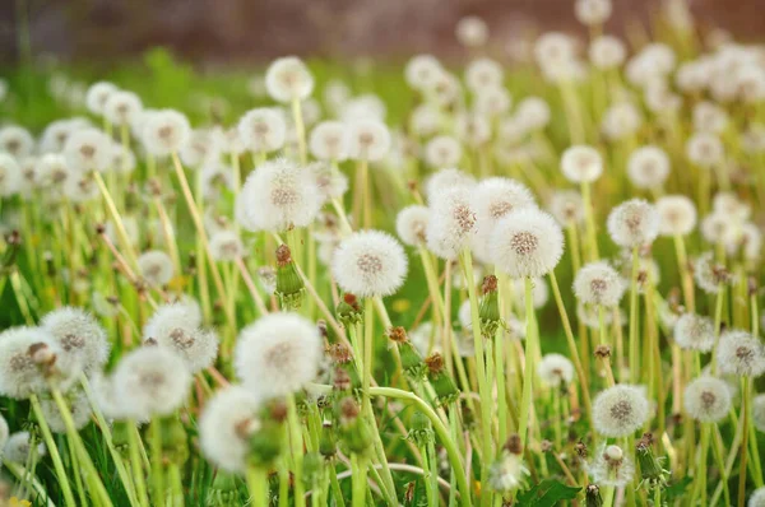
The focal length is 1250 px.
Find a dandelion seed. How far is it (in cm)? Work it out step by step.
Position in the image: (278, 354)
Endpoints: (240, 378), (316, 330)
Apparent size = sqrt((316 - 240)^2 + (378 - 330)^2) = 90 px
Physical size ≈ 4.5 cm
Distance = focal length * physical size / apparent size = 1250 * 4.5 / 90 = 62.5 cm
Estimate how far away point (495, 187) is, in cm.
79.2
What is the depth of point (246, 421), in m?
0.59
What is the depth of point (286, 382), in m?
0.62
